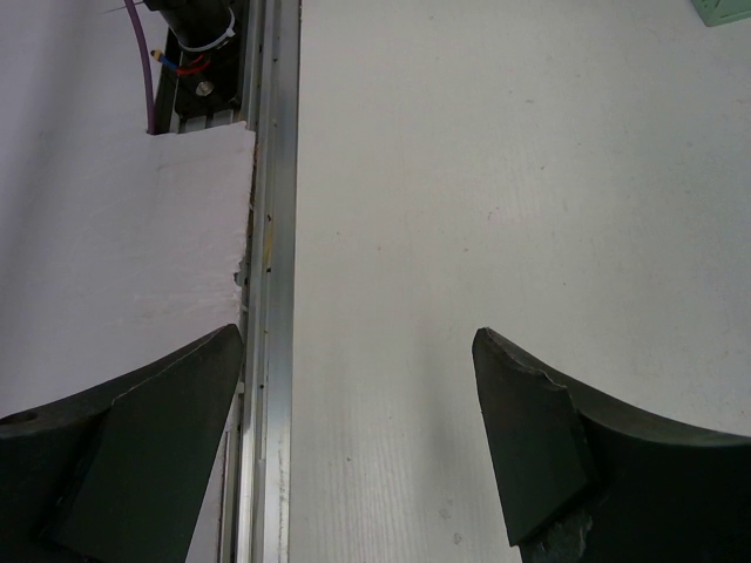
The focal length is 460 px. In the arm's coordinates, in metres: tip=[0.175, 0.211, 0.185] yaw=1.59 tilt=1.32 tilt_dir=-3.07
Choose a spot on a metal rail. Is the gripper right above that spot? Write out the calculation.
Metal rail: at (270, 235)
Spot straight below the gripper: (415, 419)
Offset right in the image ≈ -0.122 m
Offset up in the image ≈ 0.157 m
Image right, in the arm's axes = (cos(yaw), sin(yaw)) = (cos(1.59), sin(1.59)) = (-0.019, 1.000)
Image up, in the arm's axes = (-sin(yaw), cos(yaw)) = (-1.000, -0.019)
Move = offset right * image right + offset up * image up = -0.122 * (-0.019, 1.000) + 0.157 * (-1.000, -0.019) = (-0.155, -0.125) m
New position = tip + move = (0.175, 0.211) + (-0.155, -0.125) = (0.020, 0.086) m
Length of the move = sqrt((-0.155)^2 + (-0.125)^2) = 0.199 m
Lined up (within 0.02 m)? 0.199 >= 0.02, so no
